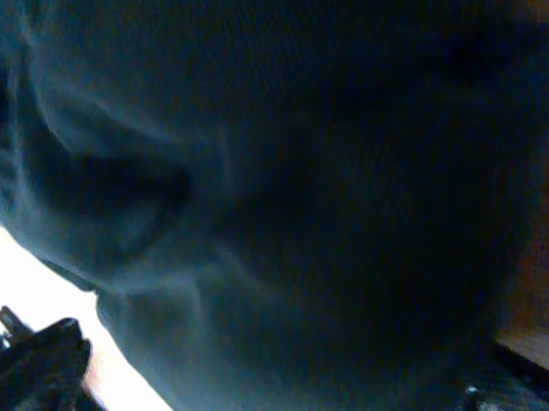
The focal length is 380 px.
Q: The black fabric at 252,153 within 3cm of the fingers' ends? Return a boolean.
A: false
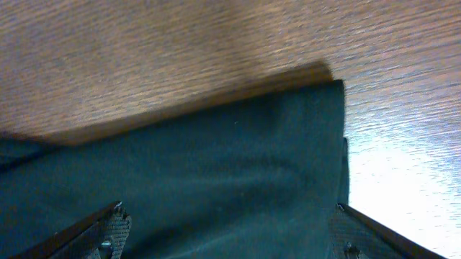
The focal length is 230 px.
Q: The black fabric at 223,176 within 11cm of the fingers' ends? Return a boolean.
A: true
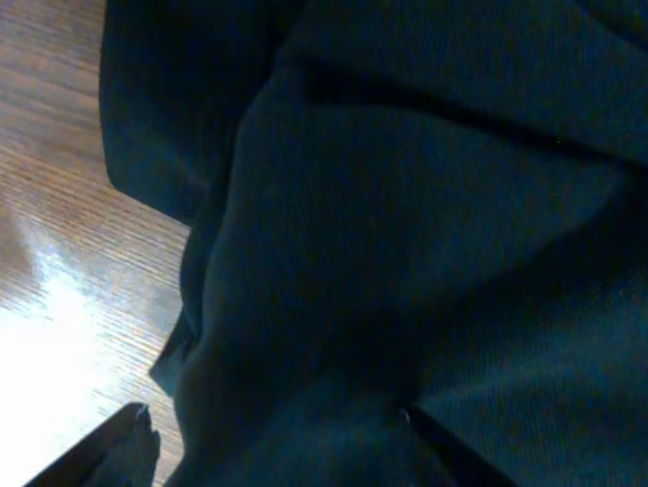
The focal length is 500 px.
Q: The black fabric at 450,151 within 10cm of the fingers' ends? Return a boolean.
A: true
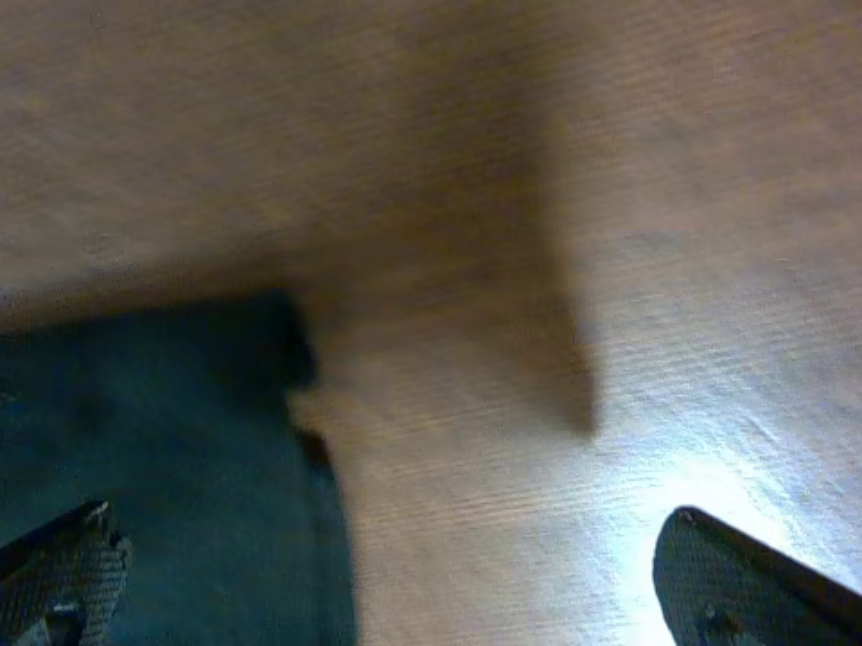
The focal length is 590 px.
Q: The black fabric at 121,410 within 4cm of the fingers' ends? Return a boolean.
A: false
